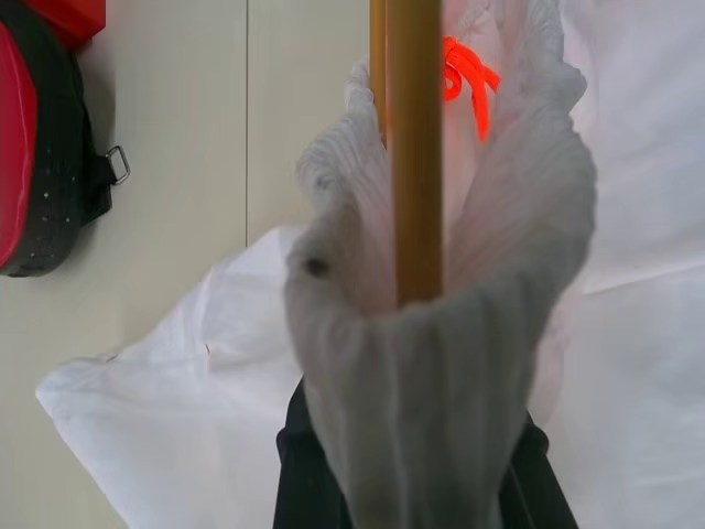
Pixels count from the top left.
Looking at this photo, is the spot at 497,311 or the spot at 44,314 farther from where the picture was taken? -> the spot at 44,314
I'm wondering how far the spot at 79,179 is from the spot at 43,217. Use cm. -> 4.3cm
In this picture, how far from the camera is the spot at 638,169 (cm)? -> 19.2cm
What is the depth value of the spot at 43,217 (cm)? -> 33.3cm
How far away from the viewer does the spot at 411,445 sit (cm)? -> 6.2cm
For my depth test, please say which of the spot at 79,179 and the spot at 210,506 is the farther object. -> the spot at 79,179
Length of the straight line joining the spot at 44,314 and the spot at 411,445 (cm)? -> 45.6cm
